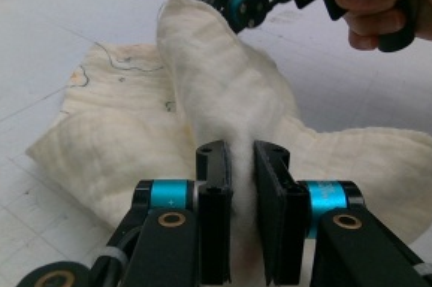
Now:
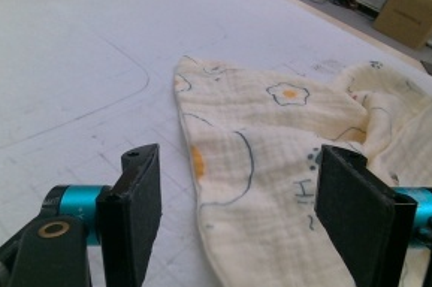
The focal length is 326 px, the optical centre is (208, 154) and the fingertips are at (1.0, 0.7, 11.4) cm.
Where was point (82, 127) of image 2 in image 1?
[51, 104]
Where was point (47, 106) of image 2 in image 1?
[14, 92]
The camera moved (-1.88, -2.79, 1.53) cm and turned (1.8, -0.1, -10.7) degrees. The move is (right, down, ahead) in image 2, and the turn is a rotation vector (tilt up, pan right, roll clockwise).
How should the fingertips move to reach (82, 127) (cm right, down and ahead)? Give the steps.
Match in image 1: (51, 104)
Lens distortion: small
With the camera's turn undone = (51, 104) rotated by (-1.8, 0.1, 10.7) degrees = (64, 86)
Disparity in y = 86 - 127 = -41 px
Pixels from centre = 86 - 154 = -68 px
Depth = (focal length · move down - pixels from centre · move ahead) / disparity = (326 · (-2.79) - (-68) · 1.53) / (-41) = (-909.54 - (-104.04)) / (-41) = -805.5 / (-41) = 19.6 cm
Right of the camera = (x - centre x) · depth / focal length = (82 - 208) · 19.6 / 326 = -7.6 cm
Down from the camera = (y - centre y) · depth / focal length = (127 - 154) · 19.6 / 326 = -1.6 cm
From the fingertips = (right, down, depth) - fingertips = (-7.6, -1.6, 19.6) - (1.0, 0.7, 11.4) = (-8.6, -2.3, 8.2) cm
Between the fingers? no
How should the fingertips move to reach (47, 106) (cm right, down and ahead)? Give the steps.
Match in image 1: (14, 92)
Lens distortion: small
With the camera's turn undone = (14, 92) rotated by (-1.8, 0.1, 10.7) degrees = (30, 68)
Disparity in y = 68 - 106 = -38 px
Pixels from centre = 68 - 154 = -86 px
Depth = (focal length · move down - pixels from centre · move ahead) / disparity = (326 · (-2.79) - (-86) · 1.53) / (-38) = (-909.54 - (-131.58)) / (-38) = -777.96 / (-38) = 20.5 cm
Right of the camera = (x - centre x) · depth / focal length = (47 - 208) · 20.5 / 326 = -10.1 cm
Down from the camera = (y - centre y) · depth / focal length = (106 - 154) · 20.5 / 326 = -3.0 cm
From the fingertips = (right, down, depth) - fingertips = (-10.1, -3.0, 20.5) - (1.0, 0.7, 11.4) = (-11.1, -3.7, 9.1) cm
Between the fingers? no
